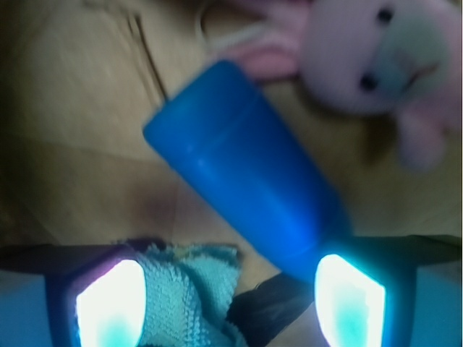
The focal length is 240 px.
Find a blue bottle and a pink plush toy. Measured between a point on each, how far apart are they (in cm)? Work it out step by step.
Blue bottle: pixel (219, 134), depth: about 5.8 cm
Pink plush toy: pixel (370, 57), depth: about 5.3 cm
Difference in the image plane: about 4.0 cm
Depth difference = 5.8 - 5.3 = 0.5 cm
Distance = sqrt(difference in the image plane^2 + depth difference^2) = sqrt(4.0^2 + 0.5^2) = 4.0 cm
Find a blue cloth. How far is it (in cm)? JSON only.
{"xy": [187, 312], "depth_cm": 9.3}
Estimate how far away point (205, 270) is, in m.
0.098
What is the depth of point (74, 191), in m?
0.104
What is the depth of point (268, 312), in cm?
11.0
